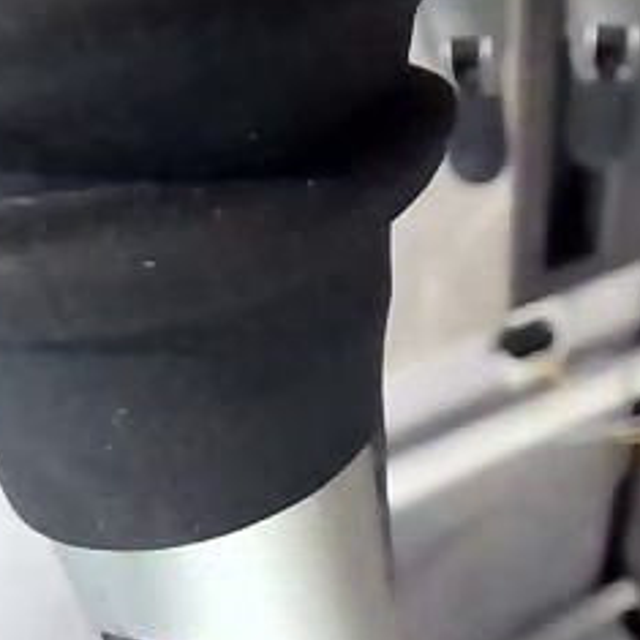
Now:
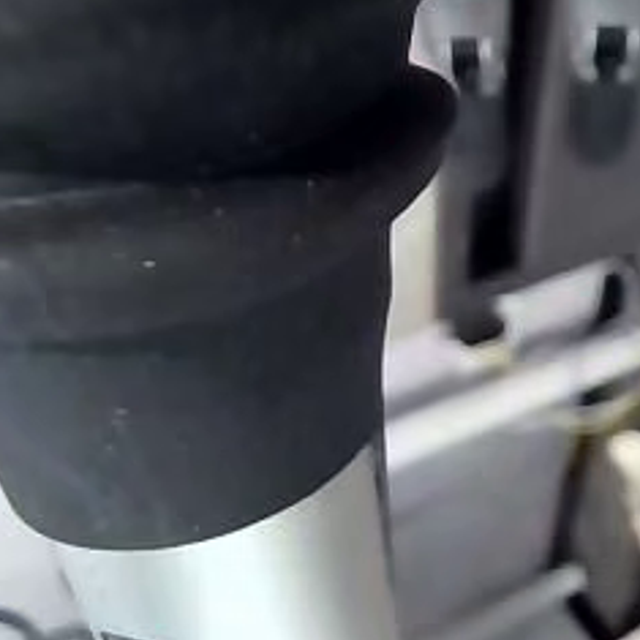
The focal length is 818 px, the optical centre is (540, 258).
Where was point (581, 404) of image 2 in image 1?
[632, 414]
